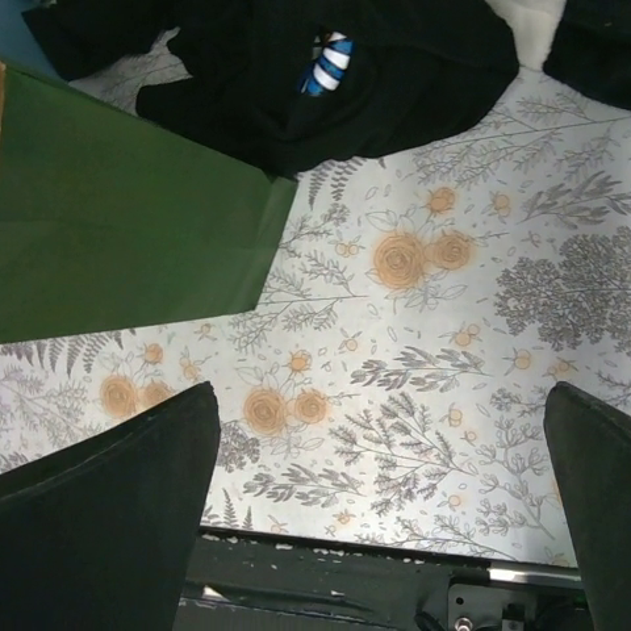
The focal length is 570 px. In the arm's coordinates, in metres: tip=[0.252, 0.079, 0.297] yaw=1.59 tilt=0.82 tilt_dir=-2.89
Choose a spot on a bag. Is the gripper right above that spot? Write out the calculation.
Bag: at (32, 220)
Where the gripper would land: (481, 313)
Error right in the image ≈ -0.157 m
Error up in the image ≈ 0.054 m
Image right, in the arm's axes = (cos(yaw), sin(yaw)) = (cos(1.59), sin(1.59)) = (-0.019, 1.000)
Image up, in the arm's axes = (-sin(yaw), cos(yaw)) = (-1.000, -0.019)
Move = error right · image right + error up · image up = -0.157 · (-0.019, 1.000) + 0.054 · (-1.000, -0.019) = (-0.051, -0.158) m
Goal = tip + move = (0.252, 0.079) + (-0.051, -0.158) = (0.201, -0.079) m
Distance to move = √((-0.051)² + (-0.158)²) = 0.166 m
Lined up (within 0.02 m)? 0.166 ≥ 0.02, so no
